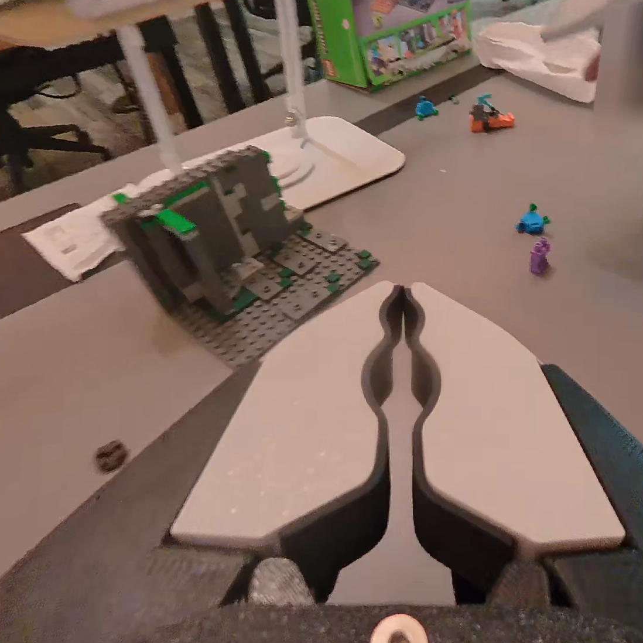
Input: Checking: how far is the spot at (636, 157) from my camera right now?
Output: 37.5 centimeters.
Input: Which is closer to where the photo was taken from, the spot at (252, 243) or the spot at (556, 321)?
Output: The spot at (556, 321).
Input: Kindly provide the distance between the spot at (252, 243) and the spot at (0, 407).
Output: 18.1 centimeters.
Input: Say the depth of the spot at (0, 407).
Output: 32.3 centimeters.
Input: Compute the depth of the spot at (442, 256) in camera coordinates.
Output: 33.7 centimeters.
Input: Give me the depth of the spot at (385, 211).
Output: 39.2 centimeters.
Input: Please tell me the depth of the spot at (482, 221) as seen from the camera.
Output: 35.5 centimeters.
